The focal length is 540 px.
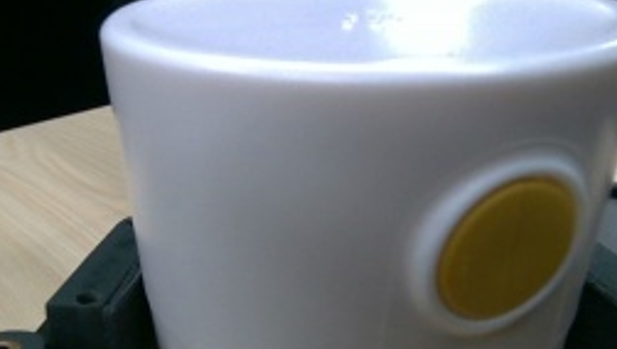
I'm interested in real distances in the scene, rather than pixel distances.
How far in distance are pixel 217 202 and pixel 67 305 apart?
3.1cm

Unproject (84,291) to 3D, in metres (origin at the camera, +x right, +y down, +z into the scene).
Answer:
(-0.030, 0.016, 0.070)

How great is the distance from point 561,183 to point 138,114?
0.04 meters

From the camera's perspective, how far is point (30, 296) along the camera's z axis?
0.912 feet

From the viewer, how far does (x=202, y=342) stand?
0.199ft

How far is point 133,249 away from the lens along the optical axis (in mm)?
83

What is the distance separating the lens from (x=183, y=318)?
6.1cm

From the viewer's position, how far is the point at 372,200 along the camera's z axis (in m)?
0.05

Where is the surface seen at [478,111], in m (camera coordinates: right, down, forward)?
(0.014, -0.005, 0.046)

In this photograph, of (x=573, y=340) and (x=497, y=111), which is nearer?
(x=497, y=111)

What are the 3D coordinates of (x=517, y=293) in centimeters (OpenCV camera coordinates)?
(2.2, 1.3, 5.6)

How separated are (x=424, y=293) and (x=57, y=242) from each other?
0.33 m

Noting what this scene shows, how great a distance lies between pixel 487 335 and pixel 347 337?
1.6 cm

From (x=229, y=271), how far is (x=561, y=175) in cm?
3.3

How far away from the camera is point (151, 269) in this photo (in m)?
0.07

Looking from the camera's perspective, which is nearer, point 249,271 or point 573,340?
point 249,271

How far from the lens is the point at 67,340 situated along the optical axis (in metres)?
0.07

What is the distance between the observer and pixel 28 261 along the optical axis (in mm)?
309

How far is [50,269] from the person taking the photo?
0.992 ft

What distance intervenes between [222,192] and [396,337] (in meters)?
0.02
